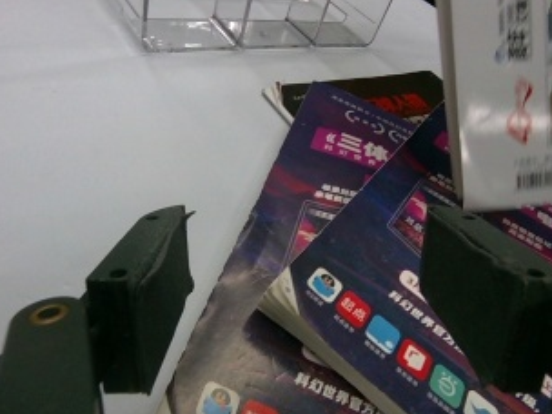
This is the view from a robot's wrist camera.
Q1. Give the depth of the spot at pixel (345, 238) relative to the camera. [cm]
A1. 18.4 centimetres

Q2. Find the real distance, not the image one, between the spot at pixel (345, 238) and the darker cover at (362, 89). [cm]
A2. 18.7 centimetres

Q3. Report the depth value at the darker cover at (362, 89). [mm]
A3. 328 millimetres

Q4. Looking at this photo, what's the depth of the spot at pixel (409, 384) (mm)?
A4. 146 millimetres

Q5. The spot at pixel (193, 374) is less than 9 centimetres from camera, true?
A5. no

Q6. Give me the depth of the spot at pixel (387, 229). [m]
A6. 0.199 metres

